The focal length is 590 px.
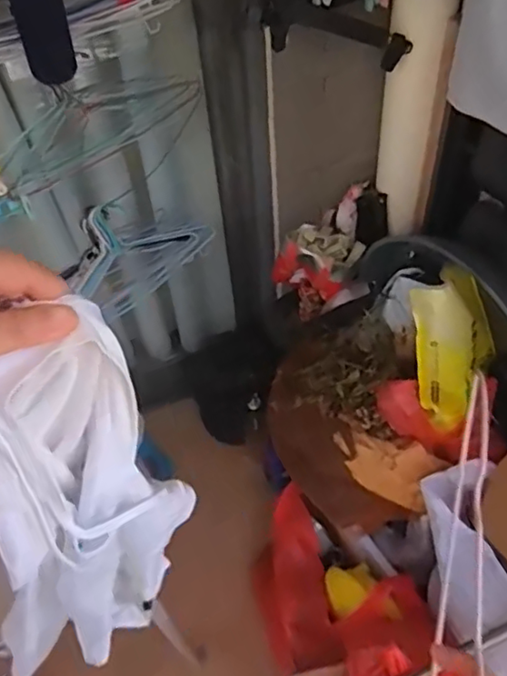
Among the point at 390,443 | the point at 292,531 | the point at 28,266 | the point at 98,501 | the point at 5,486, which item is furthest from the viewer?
the point at 292,531

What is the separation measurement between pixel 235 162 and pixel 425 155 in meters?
0.428

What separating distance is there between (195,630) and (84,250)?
83.5 centimetres

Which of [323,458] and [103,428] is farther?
[323,458]

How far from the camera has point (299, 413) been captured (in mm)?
1073

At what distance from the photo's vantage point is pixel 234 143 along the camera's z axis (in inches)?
48.75

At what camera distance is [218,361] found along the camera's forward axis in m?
1.539

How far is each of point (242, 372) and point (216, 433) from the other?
0.578 feet

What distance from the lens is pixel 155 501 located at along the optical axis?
473 mm

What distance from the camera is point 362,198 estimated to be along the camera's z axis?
1.158 m

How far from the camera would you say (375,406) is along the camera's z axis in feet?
3.234

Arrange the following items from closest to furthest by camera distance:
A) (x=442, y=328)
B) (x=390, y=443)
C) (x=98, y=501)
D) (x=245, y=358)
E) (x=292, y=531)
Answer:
(x=98, y=501) → (x=442, y=328) → (x=390, y=443) → (x=292, y=531) → (x=245, y=358)

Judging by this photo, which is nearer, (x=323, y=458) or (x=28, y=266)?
(x=28, y=266)

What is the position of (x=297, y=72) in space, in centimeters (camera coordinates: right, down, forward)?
(7.9, -47.8, 102.9)

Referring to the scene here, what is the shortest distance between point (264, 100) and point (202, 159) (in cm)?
23.1

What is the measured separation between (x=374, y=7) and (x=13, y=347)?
848mm

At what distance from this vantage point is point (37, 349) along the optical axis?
294mm

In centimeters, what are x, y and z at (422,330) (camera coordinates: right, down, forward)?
(26.2, -1.3, 91.7)

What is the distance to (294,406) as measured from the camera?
3.531ft

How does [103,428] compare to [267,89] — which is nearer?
[103,428]

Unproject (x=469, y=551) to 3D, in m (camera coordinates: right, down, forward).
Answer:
(0.303, 0.298, 0.850)

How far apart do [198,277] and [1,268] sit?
123.4cm

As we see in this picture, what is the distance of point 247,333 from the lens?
1485 millimetres
